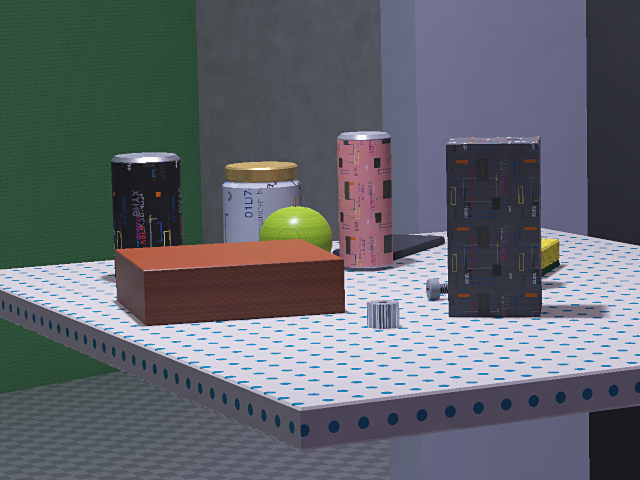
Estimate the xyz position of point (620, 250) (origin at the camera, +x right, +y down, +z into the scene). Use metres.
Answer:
(0.310, 0.011, 2.166)

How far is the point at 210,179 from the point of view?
5.823m

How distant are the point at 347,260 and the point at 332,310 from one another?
0.258 meters

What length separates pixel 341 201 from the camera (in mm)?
2057

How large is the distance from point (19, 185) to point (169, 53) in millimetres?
611

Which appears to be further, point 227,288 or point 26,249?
point 26,249

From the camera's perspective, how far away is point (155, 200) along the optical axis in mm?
1984

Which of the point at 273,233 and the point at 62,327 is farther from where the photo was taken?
the point at 273,233

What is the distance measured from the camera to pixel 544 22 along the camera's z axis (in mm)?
3430

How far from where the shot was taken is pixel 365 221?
204.5 cm

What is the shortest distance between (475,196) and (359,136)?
0.303 m

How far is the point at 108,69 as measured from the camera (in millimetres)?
5593

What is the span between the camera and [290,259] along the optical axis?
180.3 cm

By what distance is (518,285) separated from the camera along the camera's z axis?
176.1 cm

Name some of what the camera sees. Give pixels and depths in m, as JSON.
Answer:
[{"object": "box", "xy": [229, 281], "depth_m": 1.777}]

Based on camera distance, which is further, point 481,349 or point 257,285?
point 257,285

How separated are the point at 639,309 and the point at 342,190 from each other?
0.378m

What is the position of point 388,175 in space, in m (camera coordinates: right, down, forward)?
(0.067, -0.063, 2.053)
